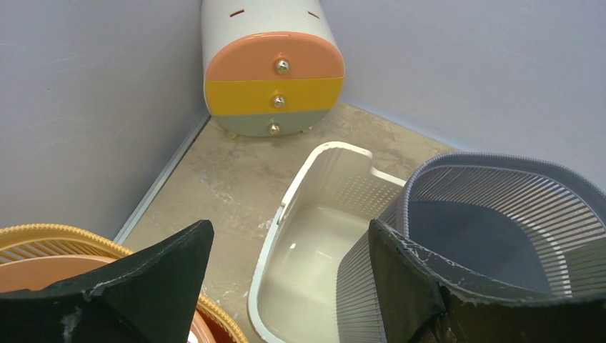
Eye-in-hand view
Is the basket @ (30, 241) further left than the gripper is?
yes
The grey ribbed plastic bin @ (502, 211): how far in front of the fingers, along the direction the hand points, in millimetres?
roughly 149 mm
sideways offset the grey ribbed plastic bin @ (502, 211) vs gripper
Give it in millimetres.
262 mm right
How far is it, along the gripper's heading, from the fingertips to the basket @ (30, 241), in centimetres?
roughly 2.6 cm
